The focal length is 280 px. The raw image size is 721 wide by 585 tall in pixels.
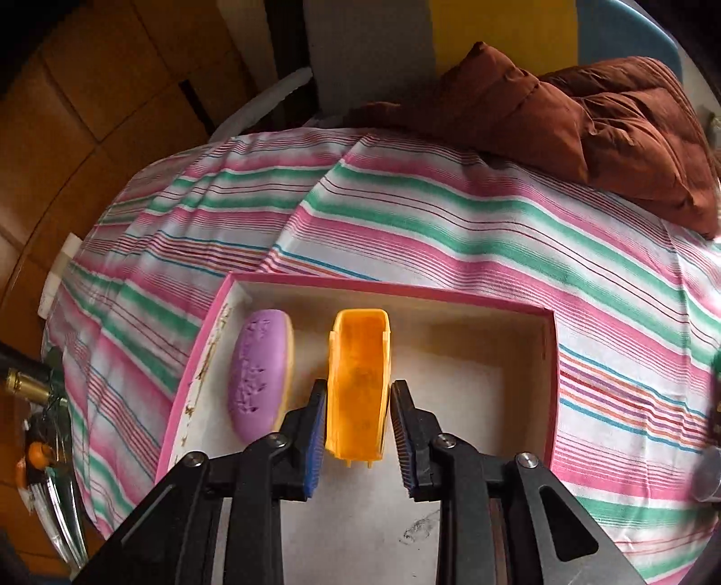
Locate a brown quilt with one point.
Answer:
(586, 117)

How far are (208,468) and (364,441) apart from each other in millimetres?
67

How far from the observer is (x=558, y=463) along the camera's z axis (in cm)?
10.0

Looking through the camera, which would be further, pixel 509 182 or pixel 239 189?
pixel 239 189

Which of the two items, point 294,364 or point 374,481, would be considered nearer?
point 374,481

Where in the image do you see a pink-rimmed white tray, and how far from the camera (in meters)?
(406, 288), 0.133 meters

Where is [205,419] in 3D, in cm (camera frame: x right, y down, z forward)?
(-9.8, 6.7, 14.9)

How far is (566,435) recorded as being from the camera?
106 mm

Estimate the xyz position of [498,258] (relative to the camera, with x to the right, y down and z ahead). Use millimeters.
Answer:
(89, -36, 158)

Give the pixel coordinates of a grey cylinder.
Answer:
[708, 477]

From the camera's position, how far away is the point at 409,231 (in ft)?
0.606

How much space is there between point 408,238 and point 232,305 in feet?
0.409

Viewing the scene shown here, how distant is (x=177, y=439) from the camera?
12.6cm

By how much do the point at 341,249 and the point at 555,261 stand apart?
0.487ft

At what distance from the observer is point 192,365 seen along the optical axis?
141 mm

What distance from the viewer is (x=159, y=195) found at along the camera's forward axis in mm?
316

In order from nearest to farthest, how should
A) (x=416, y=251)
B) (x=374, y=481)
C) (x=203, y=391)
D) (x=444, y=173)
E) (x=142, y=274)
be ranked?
(x=374, y=481)
(x=203, y=391)
(x=416, y=251)
(x=444, y=173)
(x=142, y=274)

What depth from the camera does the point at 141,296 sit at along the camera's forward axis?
0.232m

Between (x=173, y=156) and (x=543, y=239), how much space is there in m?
0.657

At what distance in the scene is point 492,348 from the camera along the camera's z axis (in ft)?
0.433
